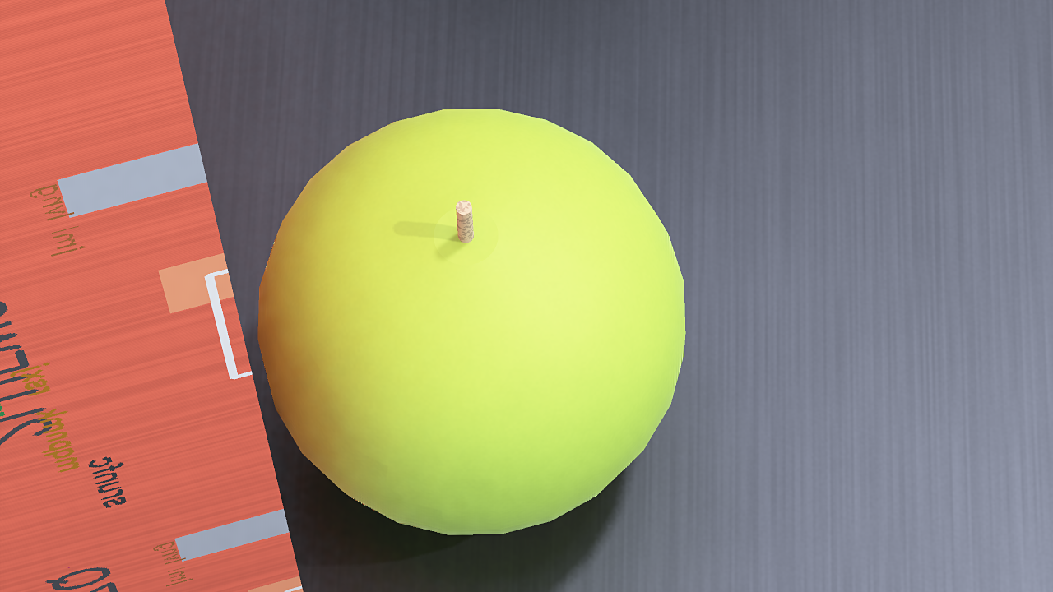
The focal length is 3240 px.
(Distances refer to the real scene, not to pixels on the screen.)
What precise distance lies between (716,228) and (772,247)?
0.011 meters

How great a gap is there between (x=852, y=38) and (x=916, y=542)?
9.9cm

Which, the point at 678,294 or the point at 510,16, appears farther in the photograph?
the point at 510,16

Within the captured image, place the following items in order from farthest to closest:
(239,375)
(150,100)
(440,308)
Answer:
(440,308) → (239,375) → (150,100)

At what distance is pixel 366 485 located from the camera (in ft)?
1.714

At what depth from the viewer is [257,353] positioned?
0.573m

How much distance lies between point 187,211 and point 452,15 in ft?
0.681

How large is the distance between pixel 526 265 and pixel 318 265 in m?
0.034

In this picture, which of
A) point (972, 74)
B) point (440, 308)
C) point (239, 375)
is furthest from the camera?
point (972, 74)

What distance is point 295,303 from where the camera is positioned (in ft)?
1.699

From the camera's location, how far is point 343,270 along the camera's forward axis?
51.2 cm

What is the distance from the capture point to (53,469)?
1.502ft

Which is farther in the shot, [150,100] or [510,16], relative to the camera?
[510,16]

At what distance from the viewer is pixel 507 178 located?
0.515 metres

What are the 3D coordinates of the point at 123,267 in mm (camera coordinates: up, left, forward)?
(4, 51, 408)

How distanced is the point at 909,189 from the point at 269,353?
0.420 feet

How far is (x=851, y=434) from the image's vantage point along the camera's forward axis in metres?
0.565

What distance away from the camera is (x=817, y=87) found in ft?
1.947

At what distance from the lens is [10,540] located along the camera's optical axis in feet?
1.563

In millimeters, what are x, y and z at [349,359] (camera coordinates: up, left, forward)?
(-10, 28, 510)

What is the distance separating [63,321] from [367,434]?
10.4 centimetres

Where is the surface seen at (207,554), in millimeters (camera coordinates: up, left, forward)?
(-40, 50, 504)

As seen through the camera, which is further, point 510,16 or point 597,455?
point 510,16
